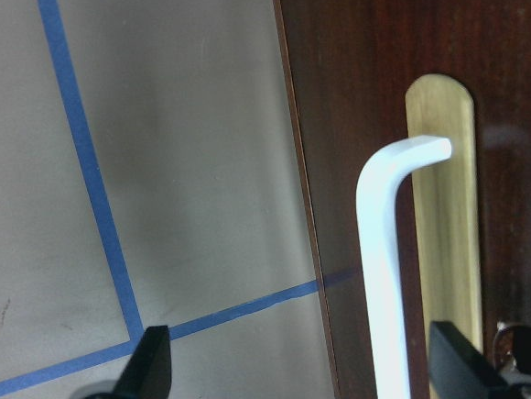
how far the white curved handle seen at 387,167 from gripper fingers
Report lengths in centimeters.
7.2 cm
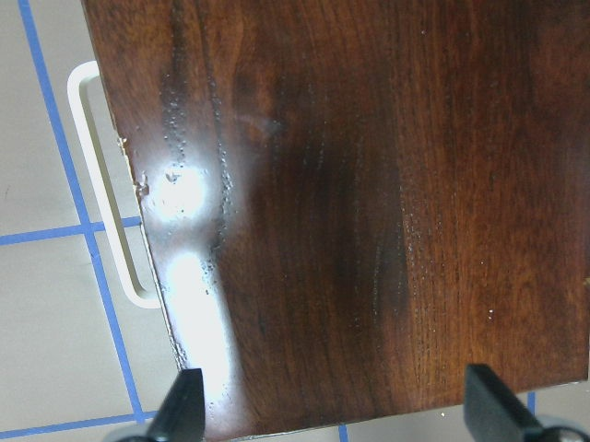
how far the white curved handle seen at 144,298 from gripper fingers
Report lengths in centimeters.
18.5 cm
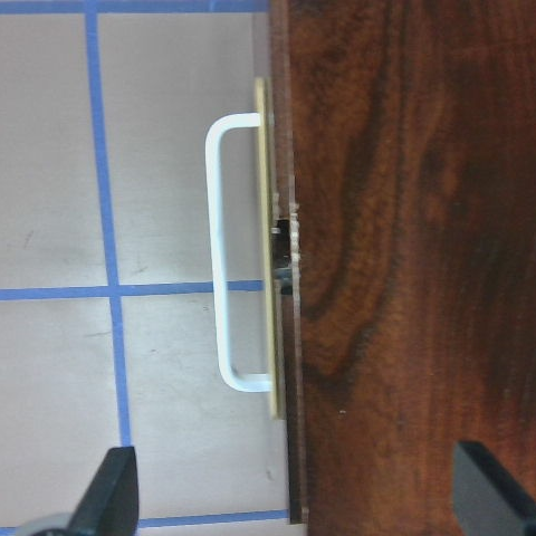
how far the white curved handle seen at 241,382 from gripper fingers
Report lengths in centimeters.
16.3 cm
